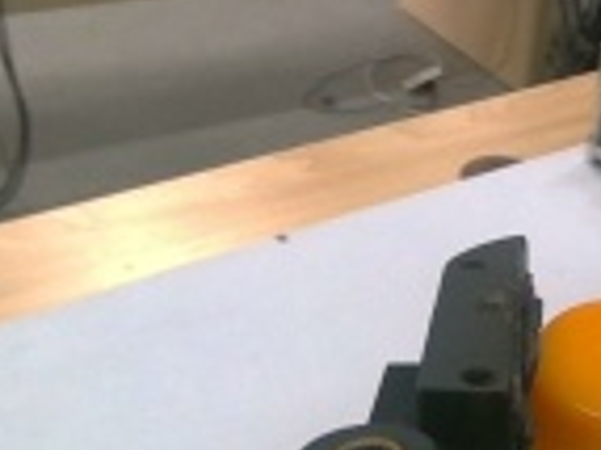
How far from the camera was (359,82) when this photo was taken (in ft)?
7.12

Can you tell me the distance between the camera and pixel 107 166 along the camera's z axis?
6.154 ft

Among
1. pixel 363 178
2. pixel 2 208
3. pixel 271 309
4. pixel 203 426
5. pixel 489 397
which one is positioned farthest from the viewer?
pixel 2 208

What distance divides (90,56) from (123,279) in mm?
1878

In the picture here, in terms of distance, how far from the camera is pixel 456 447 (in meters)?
0.08

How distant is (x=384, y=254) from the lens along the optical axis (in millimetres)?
441

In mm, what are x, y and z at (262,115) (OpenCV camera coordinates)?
(-68, -228, 2031)

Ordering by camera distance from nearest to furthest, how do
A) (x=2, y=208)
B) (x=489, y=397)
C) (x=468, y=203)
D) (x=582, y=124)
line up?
1. (x=489, y=397)
2. (x=468, y=203)
3. (x=582, y=124)
4. (x=2, y=208)

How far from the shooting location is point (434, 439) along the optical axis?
0.08 metres

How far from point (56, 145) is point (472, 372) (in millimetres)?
1921

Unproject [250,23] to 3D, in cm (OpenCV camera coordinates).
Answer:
(-11.0, -50.1, 242.9)

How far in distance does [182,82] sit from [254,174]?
5.456ft

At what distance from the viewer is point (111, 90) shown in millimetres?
2125

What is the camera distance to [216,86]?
7.065ft

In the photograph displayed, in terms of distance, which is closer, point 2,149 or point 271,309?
point 271,309

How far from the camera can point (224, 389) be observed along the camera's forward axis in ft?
1.22

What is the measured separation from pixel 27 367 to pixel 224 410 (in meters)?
0.08

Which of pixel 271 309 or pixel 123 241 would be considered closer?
pixel 271 309

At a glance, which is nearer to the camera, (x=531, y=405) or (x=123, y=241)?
(x=531, y=405)

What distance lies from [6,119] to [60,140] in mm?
99

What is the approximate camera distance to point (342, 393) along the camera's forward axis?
367 millimetres

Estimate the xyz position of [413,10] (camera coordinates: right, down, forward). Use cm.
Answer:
(30.9, -57.2, 249.3)

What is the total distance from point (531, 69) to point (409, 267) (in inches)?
66.43
